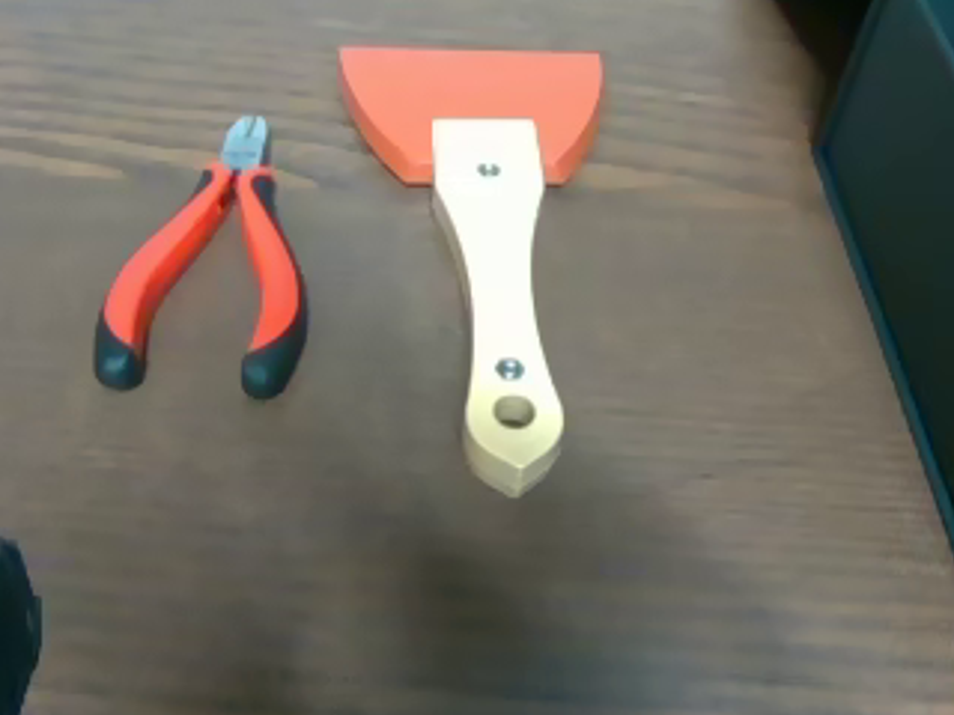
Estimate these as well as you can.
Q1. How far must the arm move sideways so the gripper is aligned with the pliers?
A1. left by 8.5 cm

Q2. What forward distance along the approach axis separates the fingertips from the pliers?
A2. 20.8 cm

